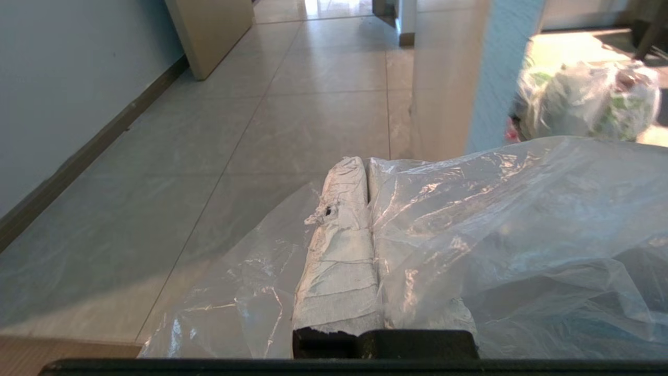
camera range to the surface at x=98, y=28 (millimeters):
1424
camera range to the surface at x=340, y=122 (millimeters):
1419
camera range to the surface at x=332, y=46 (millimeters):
2101
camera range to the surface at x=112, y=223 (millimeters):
1095
